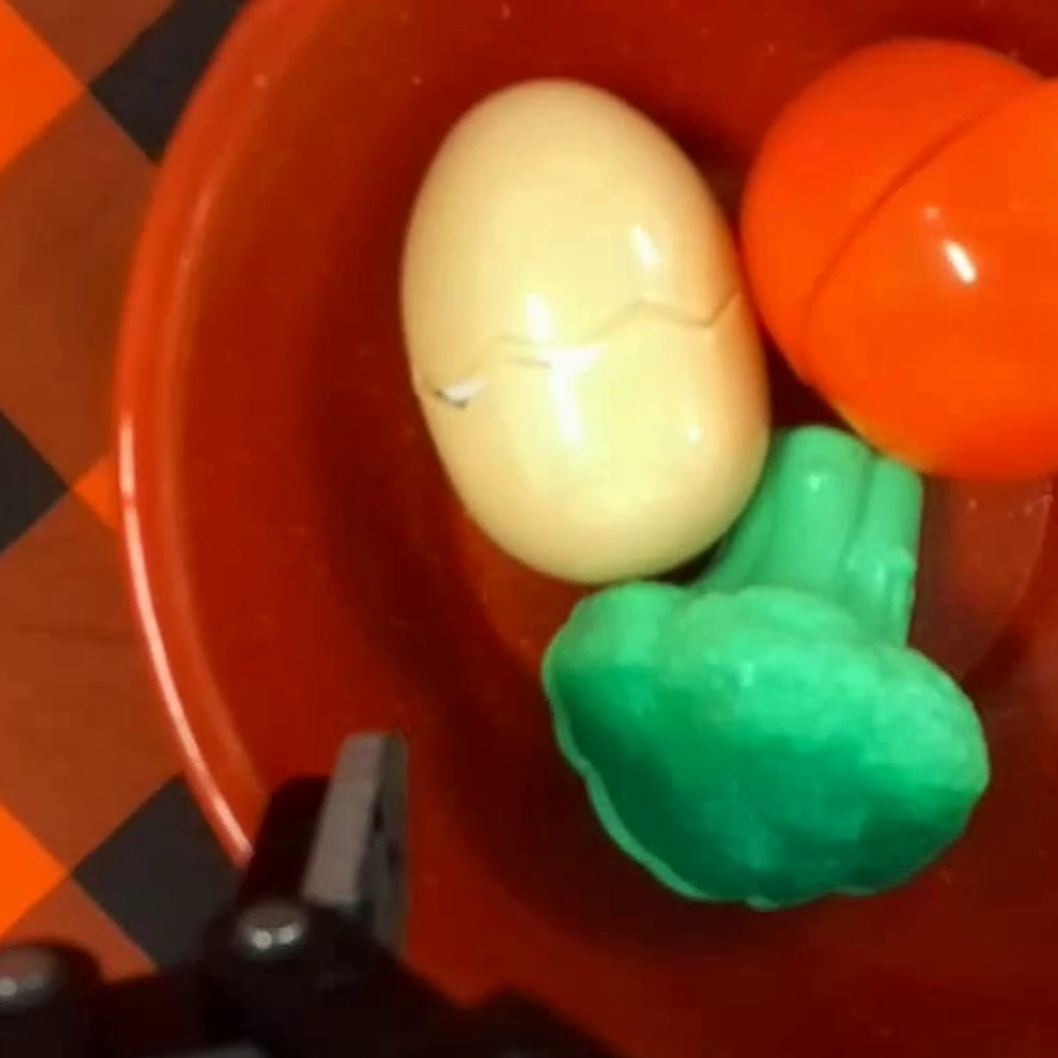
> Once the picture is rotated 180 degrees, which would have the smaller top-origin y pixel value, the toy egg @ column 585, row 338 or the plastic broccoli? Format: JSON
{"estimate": "the plastic broccoli"}
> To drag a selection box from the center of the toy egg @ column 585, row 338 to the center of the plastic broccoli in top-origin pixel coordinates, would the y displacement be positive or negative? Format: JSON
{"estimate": "positive"}
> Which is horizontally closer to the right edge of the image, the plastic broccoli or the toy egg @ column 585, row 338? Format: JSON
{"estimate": "the plastic broccoli"}
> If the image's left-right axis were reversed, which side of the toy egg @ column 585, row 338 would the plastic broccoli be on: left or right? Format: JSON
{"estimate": "left"}
